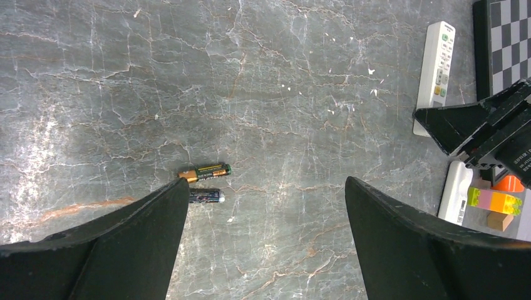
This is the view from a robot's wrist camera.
State the lateral offset of the white remote control at (x=438, y=48) with respect to the gripper tips.
a. right by 22.3 cm
b. left by 22.3 cm
Answer: a.
In the approach direction, what's the distance between the fingertips and the white remote control at (x=438, y=48)?
a. 24.3 cm
b. 85.8 cm
c. 13.0 cm
d. 45.7 cm
Answer: a.
